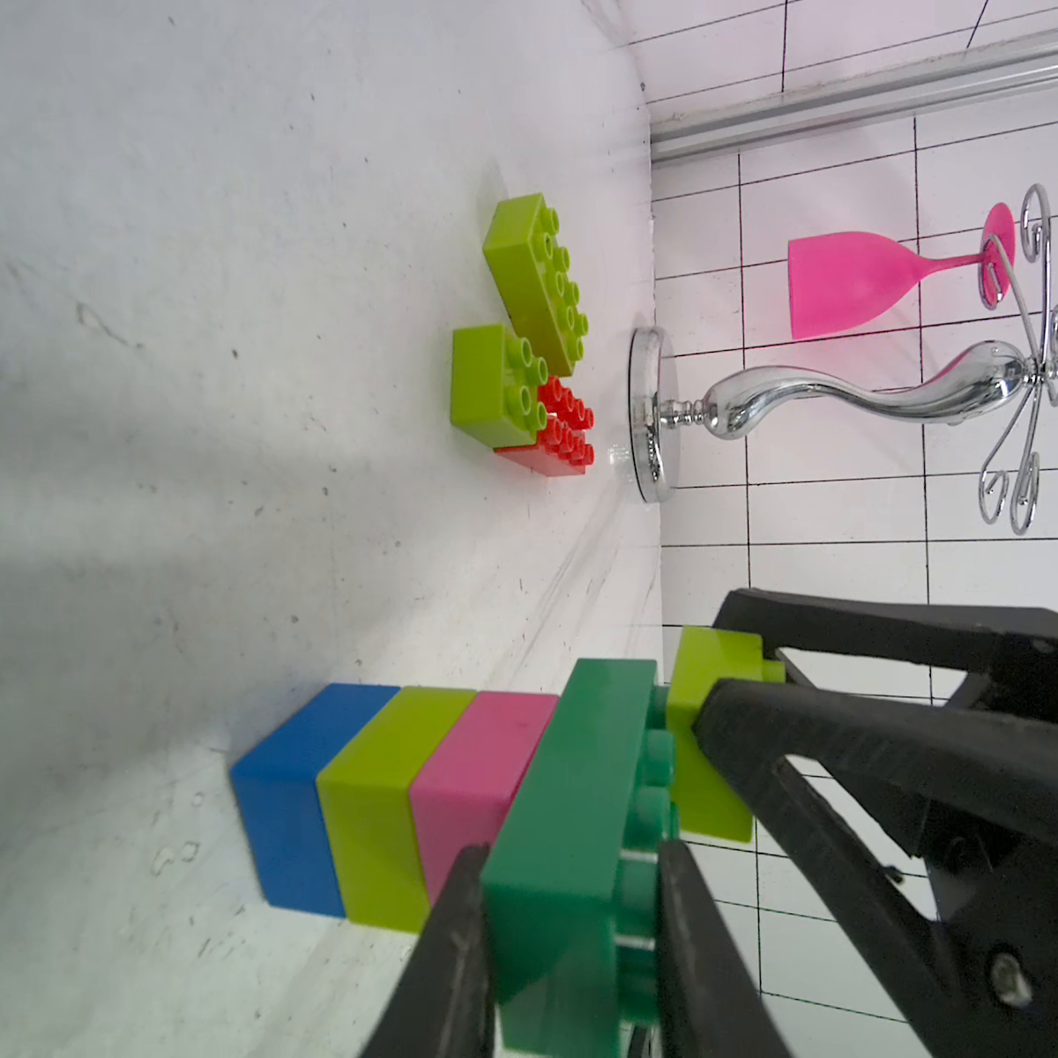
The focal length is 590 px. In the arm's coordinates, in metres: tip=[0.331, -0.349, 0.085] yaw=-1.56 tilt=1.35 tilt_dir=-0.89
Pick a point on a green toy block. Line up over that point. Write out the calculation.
Green toy block: pixel (373, 769)
Going straight down, the gripper lands at: (365, 846)
Gap right in the picture: about 0.002 m
Gap up in the picture: about 0.012 m
Picture right, in the arm's axes = (cos(yaw), sin(yaw)) = (cos(-1.56), sin(-1.56)) = (0.011, -1.000)
Picture up, in the arm's axes = (-sin(yaw), cos(yaw)) = (1.000, 0.011)
Move = gap right * picture right + gap up * picture up = 0.002 * (0.011, -1.000) + 0.012 * (1.000, 0.011) = (0.012, -0.002) m
New position = tip + move = (0.331, -0.349) + (0.012, -0.002) = (0.343, -0.351) m
Length of the move = sqrt(0.012^2 + (-0.002)^2) = 0.012 m
Lined up before the move (within 0.02 m)? 0.012 < 0.02, so yes
